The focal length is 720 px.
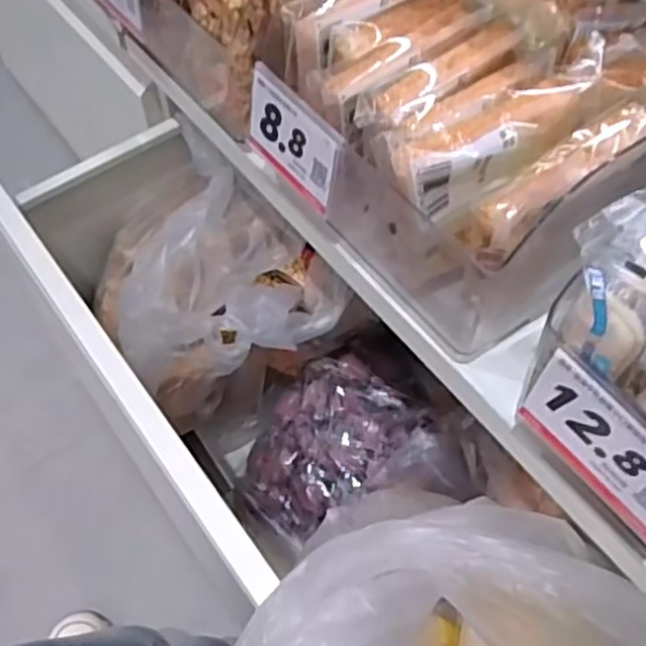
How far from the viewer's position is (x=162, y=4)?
58.8 cm

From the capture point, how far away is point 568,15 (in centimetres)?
49.7

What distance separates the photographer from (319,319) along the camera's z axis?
683 mm

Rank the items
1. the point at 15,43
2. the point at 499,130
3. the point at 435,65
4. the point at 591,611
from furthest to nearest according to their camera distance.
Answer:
1. the point at 15,43
2. the point at 435,65
3. the point at 499,130
4. the point at 591,611

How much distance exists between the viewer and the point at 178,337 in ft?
2.09

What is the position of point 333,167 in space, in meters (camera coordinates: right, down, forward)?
(0.006, -0.100, 0.467)

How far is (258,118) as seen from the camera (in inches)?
20.36

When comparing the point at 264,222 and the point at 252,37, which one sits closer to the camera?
the point at 252,37

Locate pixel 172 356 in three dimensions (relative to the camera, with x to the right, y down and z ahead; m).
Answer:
(-0.140, 0.031, 0.653)

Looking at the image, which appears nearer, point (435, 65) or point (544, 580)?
point (544, 580)

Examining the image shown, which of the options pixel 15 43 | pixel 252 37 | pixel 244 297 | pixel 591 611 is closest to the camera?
pixel 591 611

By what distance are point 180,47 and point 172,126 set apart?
14.3 centimetres

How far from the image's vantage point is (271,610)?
0.35 meters

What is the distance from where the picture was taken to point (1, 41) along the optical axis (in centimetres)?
134.6

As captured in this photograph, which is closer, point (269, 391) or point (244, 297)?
point (244, 297)

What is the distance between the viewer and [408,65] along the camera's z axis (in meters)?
0.47

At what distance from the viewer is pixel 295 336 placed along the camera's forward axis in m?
0.68

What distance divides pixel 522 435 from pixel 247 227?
1.221 feet

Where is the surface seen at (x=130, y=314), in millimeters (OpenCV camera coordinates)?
(-161, -7, 587)

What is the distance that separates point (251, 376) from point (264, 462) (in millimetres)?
95

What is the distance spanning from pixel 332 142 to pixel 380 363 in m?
0.38

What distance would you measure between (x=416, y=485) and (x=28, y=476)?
0.54 m

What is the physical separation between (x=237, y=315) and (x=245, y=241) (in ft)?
0.35
